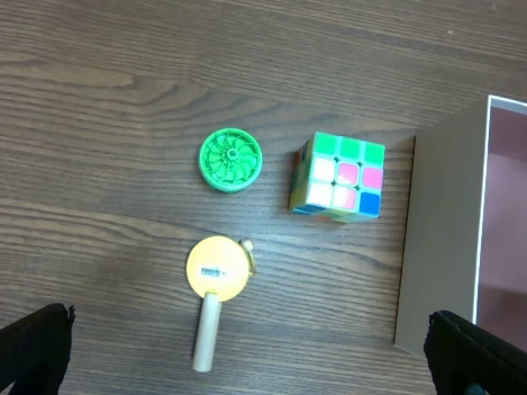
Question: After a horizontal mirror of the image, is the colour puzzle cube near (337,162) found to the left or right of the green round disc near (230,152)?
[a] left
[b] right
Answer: [a]

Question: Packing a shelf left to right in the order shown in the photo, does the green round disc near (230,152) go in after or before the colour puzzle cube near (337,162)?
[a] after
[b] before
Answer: [b]

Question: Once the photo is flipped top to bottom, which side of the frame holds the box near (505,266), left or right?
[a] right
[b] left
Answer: [a]

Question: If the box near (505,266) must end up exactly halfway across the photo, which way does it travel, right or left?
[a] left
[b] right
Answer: [a]

